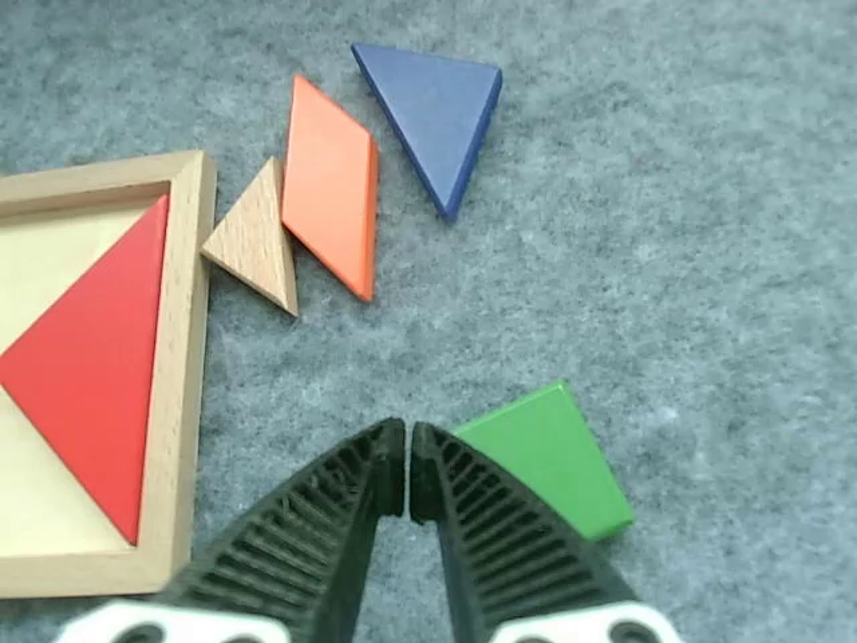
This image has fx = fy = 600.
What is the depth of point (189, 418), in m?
0.16
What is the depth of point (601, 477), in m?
0.13
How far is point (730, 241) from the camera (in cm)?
15.5
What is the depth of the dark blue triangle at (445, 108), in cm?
17.1
